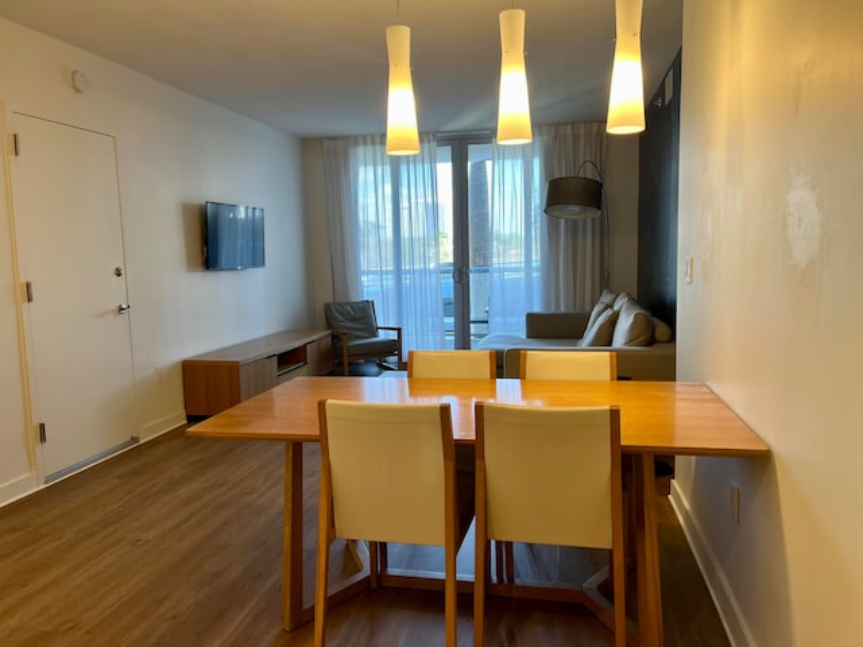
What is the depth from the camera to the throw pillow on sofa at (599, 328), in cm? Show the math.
Opposite edges: (612, 309), (584, 348)
Real size across the view ≈ 35.3 cm
Apparent size = sqrt((612 - 584)^2 + (348 - 309)^2) = 48 px
Focal length ≈ 600 px
Depth = focal length * real size / apparent size = 600 * 35.3 / 48 = 441.2 cm
